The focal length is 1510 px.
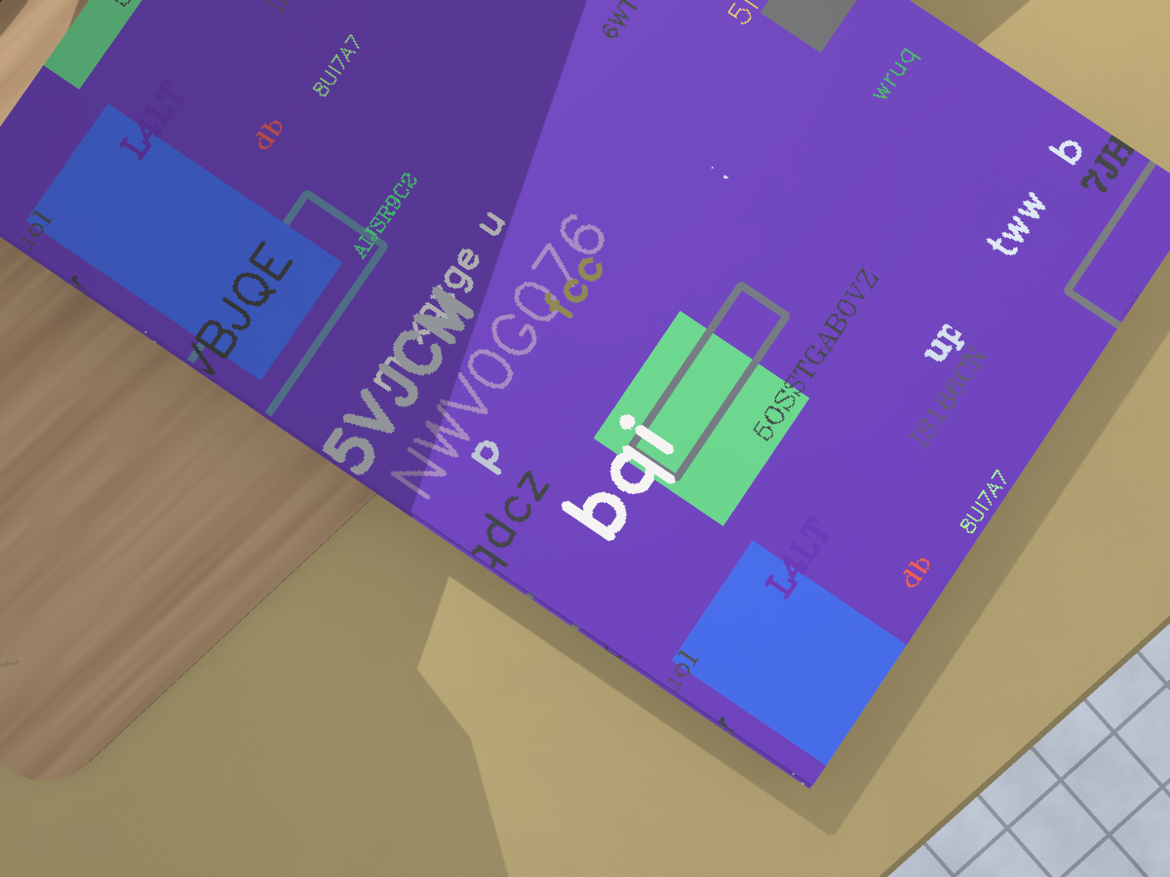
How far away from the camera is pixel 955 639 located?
0.35 meters

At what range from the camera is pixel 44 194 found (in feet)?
1.09

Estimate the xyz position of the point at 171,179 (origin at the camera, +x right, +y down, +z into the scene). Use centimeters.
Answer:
(-9.1, -5.7, 33.2)

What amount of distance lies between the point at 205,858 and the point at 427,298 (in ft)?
0.45

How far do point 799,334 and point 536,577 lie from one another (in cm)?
7.8

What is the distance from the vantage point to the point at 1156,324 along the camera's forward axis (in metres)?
0.35

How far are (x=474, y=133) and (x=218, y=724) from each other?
0.15 m

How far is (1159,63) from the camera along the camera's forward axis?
35.3 centimetres

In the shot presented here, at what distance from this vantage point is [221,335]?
33.1cm

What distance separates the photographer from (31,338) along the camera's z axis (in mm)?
349

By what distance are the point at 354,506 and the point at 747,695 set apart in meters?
0.10

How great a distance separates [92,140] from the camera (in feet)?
1.09

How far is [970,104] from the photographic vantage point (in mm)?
333

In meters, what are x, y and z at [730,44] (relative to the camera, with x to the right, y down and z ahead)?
(0.032, -0.087, 0.334)

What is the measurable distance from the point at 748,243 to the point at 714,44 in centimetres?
4.5

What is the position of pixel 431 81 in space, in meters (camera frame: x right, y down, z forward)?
(-0.034, -0.079, 0.333)

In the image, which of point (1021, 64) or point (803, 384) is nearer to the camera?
point (803, 384)

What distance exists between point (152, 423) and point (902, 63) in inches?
7.40

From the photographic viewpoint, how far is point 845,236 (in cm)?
33.2
